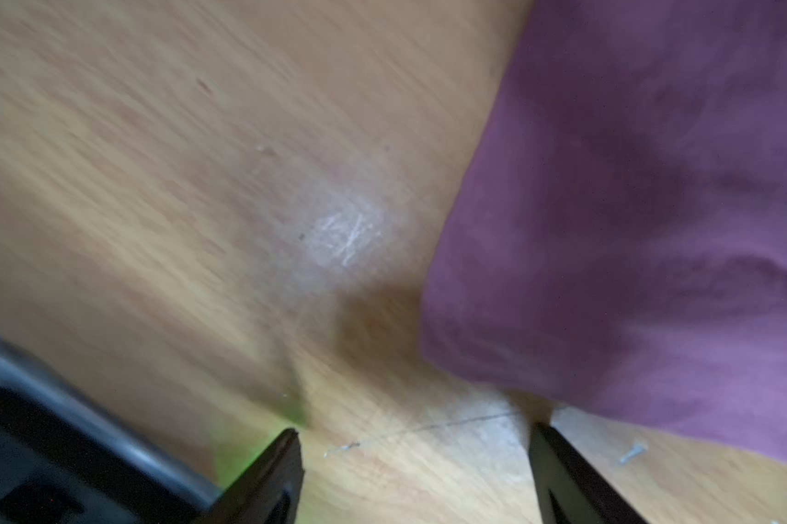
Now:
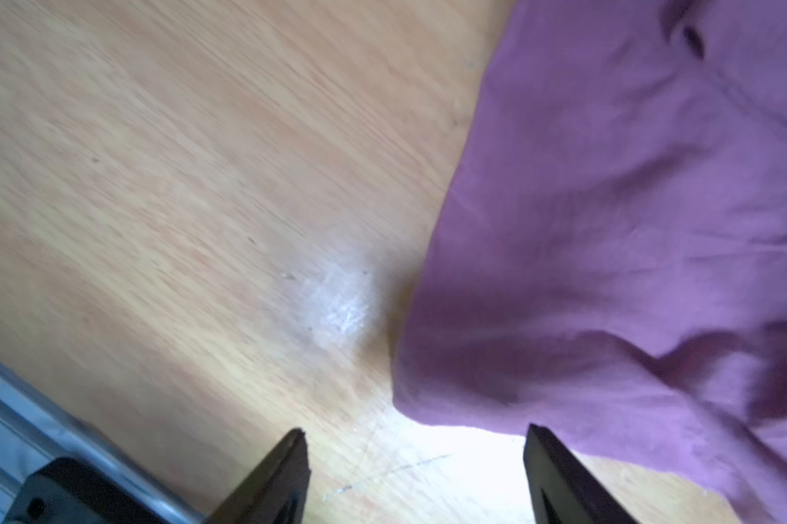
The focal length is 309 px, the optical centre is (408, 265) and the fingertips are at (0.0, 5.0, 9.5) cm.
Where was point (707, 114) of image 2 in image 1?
out of view
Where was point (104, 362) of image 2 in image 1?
[21, 270]
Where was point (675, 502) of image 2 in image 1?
out of view
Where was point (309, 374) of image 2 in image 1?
[302, 301]
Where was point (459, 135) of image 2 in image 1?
out of view
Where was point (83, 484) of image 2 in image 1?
[24, 421]
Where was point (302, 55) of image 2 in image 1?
out of view
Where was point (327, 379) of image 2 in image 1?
[327, 309]
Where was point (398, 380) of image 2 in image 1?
[430, 315]
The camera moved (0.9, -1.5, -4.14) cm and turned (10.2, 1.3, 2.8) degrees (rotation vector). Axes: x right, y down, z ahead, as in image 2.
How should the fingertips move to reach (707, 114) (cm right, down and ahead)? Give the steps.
In image 1: out of view, so can't triangulate
Depth by eye ≈ 9.8 cm
Right of the camera ≈ 9.5 cm
Down from the camera ≈ -4.5 cm
Offset = (right, down, depth) - fingertips = (9.5, -4.5, 9.8) - (0.0, 5.0, 9.5) = (9.5, -9.5, 0.3) cm
Between the fingers? no
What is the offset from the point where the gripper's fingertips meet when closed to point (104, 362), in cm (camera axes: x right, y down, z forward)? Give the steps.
In image 1: (21, 270)
Lens distortion: small
With the camera's turn undone = (21, 270) rotated by (-10.2, -1.3, -2.8) degrees = (-6, 347)
Shift in x = -6 - 104 = -110 px
Pixels from centre = -6 - 408 = -414 px
Depth = (focal length × move right - pixels from centre × move ahead) / shift = (309 × 0.9 - (-414) × (-4.14)) / (-110) = (278.1 - 1713.96) / (-110) = -1435.86 / (-110) = 13.1 cm
Right of the camera ≈ -13.0 cm
Down from the camera ≈ 3.8 cm
Offset = (right, down, depth) - fingertips = (-13.0, 3.8, 13.1) - (0.0, 5.0, 9.5) = (-13.0, -1.2, 3.6) cm
Between the fingers? no
